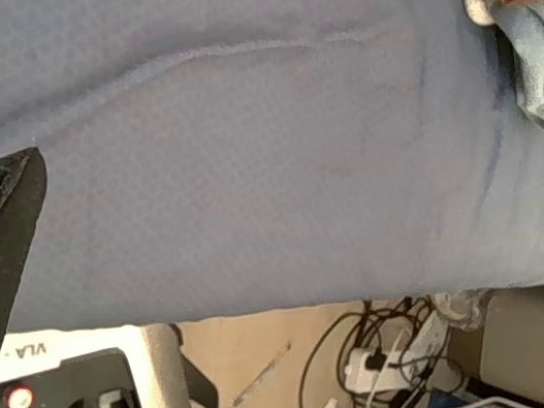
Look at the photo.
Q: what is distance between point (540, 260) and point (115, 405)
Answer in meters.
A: 0.514
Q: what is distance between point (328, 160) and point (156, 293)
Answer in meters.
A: 0.146
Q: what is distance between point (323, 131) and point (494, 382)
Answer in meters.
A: 1.147
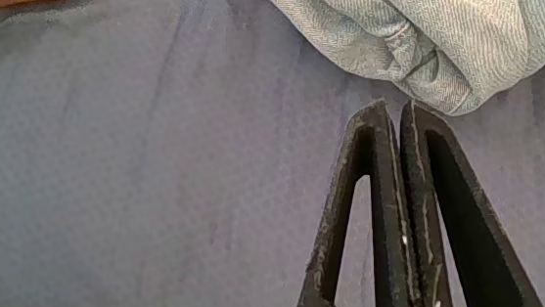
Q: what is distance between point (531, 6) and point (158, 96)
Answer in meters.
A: 0.223
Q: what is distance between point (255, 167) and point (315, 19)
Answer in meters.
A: 0.092
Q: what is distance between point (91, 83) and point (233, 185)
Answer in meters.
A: 0.113
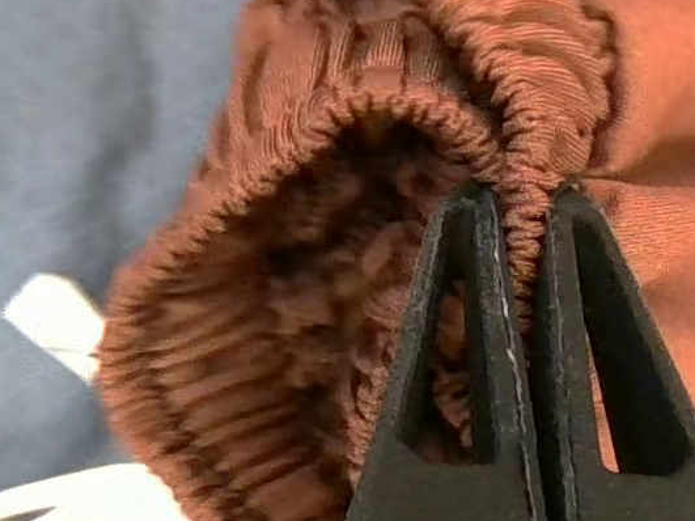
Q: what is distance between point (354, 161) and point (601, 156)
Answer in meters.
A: 0.042
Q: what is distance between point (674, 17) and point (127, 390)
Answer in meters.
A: 0.117
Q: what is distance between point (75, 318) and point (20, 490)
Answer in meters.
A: 0.035
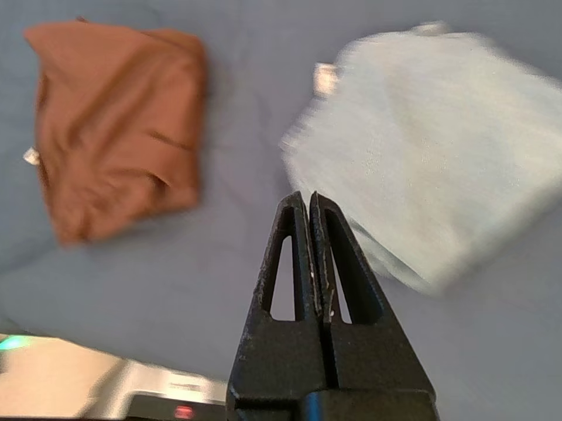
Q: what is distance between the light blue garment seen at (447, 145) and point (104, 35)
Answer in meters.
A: 0.436
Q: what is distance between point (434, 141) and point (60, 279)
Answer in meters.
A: 0.487
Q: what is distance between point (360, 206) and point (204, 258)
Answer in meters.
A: 0.207
